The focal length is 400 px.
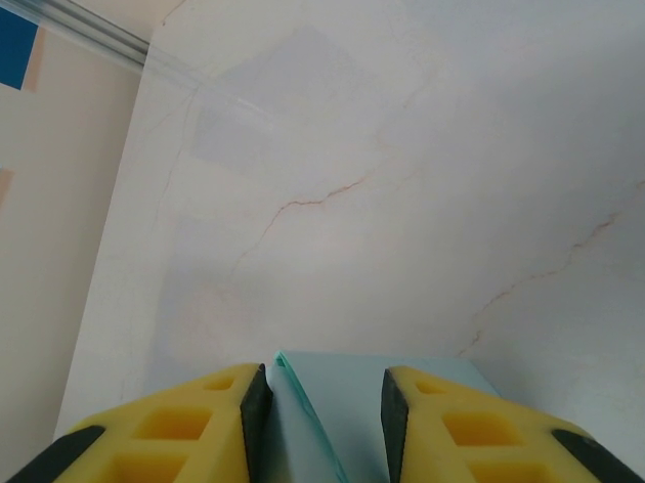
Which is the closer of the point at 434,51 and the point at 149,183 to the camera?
the point at 434,51

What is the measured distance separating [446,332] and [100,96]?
645 millimetres

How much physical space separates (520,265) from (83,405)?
523 mm

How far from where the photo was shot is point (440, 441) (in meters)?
0.060

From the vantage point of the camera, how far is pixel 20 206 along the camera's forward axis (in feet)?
1.790

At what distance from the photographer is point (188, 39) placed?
1.586 ft

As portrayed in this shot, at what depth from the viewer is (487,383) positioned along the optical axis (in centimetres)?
15.8

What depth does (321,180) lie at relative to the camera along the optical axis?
25.6 centimetres

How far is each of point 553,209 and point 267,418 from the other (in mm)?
132

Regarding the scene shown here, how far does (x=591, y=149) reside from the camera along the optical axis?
15.1 centimetres

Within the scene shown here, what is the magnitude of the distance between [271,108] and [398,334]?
0.208 metres

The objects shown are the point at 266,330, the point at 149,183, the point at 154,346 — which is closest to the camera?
the point at 266,330

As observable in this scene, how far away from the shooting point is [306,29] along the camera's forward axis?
30.6 centimetres

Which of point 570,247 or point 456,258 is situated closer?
point 570,247

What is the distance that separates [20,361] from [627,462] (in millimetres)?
665

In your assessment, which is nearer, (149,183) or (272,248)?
(272,248)

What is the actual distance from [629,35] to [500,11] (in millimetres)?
60

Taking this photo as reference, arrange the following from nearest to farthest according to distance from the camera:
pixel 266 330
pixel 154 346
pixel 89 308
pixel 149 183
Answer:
pixel 266 330
pixel 154 346
pixel 149 183
pixel 89 308

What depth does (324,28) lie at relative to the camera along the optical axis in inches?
11.39

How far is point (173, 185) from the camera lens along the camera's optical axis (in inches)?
16.63

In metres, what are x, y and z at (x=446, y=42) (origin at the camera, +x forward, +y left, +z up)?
(0.209, -0.065, 0.104)

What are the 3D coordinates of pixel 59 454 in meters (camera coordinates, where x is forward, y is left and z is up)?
(0.056, 0.037, -0.030)

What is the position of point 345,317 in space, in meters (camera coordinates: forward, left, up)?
(0.218, -0.013, -0.041)
